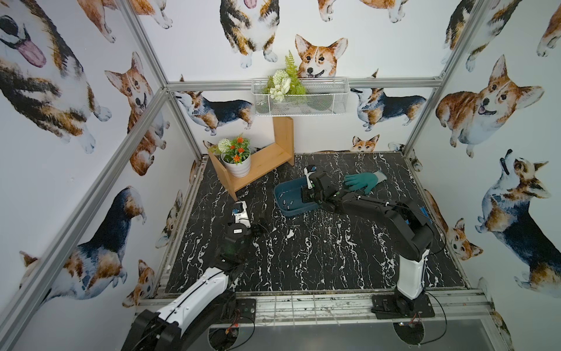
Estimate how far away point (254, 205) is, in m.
1.031
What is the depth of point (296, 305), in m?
0.773
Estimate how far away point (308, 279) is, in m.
0.821
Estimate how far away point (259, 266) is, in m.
0.853
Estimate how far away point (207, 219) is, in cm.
98.6
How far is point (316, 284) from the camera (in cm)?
81.3
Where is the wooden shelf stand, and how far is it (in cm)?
(271, 156), 114.5 cm
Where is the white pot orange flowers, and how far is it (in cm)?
(236, 156), 94.4 cm
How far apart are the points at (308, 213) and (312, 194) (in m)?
0.200
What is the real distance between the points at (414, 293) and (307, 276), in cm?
36.1
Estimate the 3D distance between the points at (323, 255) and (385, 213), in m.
0.430
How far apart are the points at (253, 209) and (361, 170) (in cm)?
60.1
